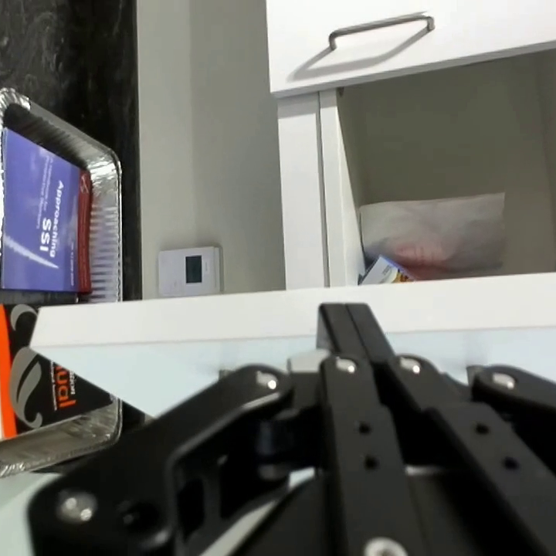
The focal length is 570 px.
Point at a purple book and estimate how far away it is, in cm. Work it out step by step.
Pixel: (41, 174)
Opposite edges: (40, 290), (42, 147)
Span in the image = sqrt((42 - 40)^2 + (290 - 147)^2) = 143 px
Physical span ≈ 22.5 cm
Distance from the camera = focal length * physical span / span in the image = 570 * 22.5 / 143 = 89.7 cm
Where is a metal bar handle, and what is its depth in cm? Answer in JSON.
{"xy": [357, 29], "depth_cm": 59.6}
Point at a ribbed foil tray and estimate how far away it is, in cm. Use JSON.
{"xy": [83, 435], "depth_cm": 93.2}
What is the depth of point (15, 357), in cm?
81.5
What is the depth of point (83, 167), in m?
1.063
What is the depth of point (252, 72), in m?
1.023
